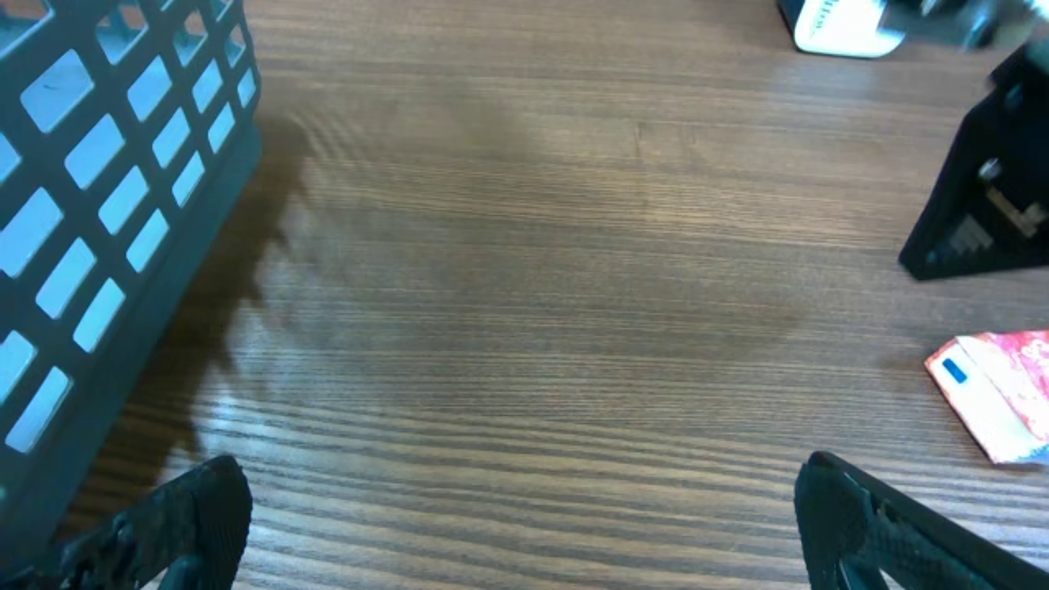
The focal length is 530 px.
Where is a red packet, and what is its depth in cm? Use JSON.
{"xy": [989, 367], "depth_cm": 22.9}
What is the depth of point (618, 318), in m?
0.269
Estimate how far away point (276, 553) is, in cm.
19.8
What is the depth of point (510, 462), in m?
0.223
